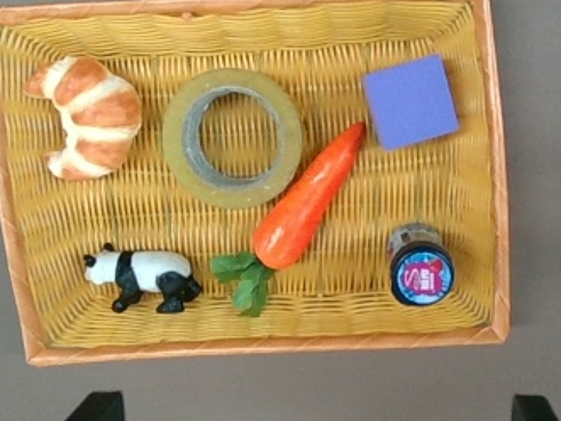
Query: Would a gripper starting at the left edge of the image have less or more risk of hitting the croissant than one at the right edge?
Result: more
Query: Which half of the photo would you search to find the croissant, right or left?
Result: left
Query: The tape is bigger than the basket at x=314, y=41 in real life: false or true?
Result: false
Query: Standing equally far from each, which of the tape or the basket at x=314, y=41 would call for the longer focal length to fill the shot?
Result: the tape
